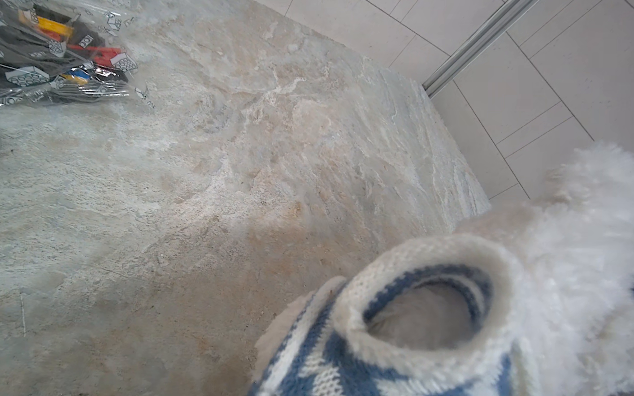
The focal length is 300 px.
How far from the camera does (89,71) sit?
0.693 feet

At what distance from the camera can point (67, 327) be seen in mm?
146

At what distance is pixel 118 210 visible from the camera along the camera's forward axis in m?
0.202

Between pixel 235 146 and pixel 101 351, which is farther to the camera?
pixel 235 146

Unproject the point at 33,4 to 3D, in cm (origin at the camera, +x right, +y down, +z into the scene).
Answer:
(-23.4, -15.1, 22.9)

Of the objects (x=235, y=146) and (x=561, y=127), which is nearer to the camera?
(x=235, y=146)

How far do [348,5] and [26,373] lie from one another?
27.96 inches

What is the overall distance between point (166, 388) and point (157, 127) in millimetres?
210

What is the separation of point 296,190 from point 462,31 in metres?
0.672

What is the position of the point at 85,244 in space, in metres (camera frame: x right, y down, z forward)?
(-0.156, 0.028, 0.176)

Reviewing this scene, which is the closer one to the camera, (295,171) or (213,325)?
(213,325)

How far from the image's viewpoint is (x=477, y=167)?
81.8 centimetres

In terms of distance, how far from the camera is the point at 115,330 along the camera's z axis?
0.162 metres

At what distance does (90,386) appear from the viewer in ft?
0.457

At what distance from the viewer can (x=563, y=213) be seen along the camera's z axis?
15.3cm

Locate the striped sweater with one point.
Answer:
(377, 390)

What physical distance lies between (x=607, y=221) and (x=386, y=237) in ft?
0.863

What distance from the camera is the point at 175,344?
18.1 cm
